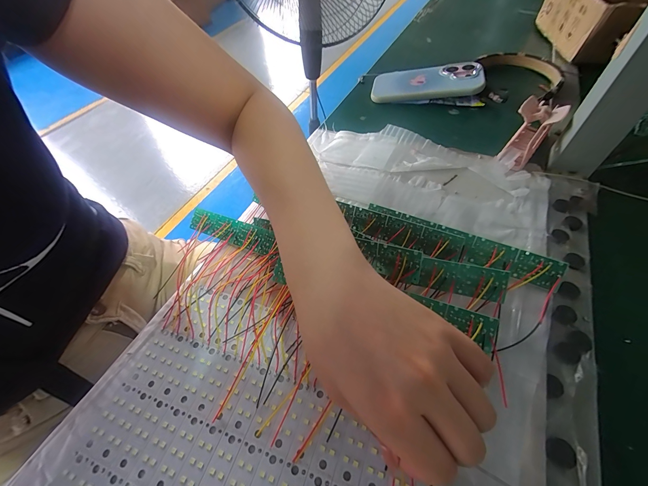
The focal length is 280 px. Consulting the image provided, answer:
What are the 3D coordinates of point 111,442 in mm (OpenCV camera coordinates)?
(-152, 142, 197)

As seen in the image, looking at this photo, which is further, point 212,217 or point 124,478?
point 212,217

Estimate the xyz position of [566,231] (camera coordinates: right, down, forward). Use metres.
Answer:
(0.235, -0.011, 0.268)

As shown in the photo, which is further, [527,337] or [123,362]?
[123,362]

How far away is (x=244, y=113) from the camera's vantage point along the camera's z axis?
0.885 ft

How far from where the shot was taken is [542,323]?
0.216 m

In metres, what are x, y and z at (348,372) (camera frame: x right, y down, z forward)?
(0.013, 0.066, 0.142)

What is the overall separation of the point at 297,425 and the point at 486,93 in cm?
49.8

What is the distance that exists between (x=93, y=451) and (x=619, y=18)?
0.821 meters

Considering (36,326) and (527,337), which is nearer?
(527,337)

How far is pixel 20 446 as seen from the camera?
307mm

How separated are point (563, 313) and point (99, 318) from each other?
0.460 metres

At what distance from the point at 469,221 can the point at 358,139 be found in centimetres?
18.6

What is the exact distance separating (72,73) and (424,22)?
0.802 metres

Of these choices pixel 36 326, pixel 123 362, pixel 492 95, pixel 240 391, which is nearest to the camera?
pixel 240 391

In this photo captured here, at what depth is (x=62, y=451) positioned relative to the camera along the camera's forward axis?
0.645 feet

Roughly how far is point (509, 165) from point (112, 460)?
0.455 meters

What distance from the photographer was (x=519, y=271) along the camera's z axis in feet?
0.787

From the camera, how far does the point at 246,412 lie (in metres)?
0.201

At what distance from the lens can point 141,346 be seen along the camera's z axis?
24.0 centimetres

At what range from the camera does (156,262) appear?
0.434m

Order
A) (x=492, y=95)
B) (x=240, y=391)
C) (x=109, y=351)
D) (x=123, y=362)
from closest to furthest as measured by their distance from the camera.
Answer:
(x=240, y=391)
(x=123, y=362)
(x=109, y=351)
(x=492, y=95)

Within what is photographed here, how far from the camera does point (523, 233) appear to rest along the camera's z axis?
275 millimetres
